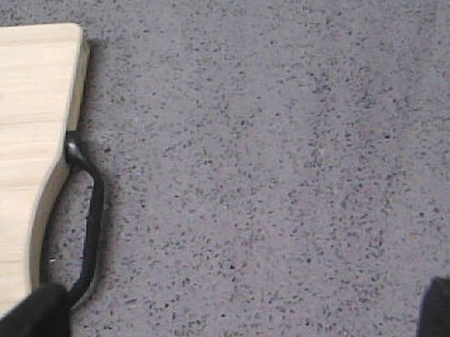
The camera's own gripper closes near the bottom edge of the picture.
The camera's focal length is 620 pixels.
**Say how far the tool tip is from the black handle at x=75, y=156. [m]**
Close to 0.213 m.

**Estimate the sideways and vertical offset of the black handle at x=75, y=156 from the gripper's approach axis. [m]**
Move the gripper 0.086 m to the left and 0.037 m down.

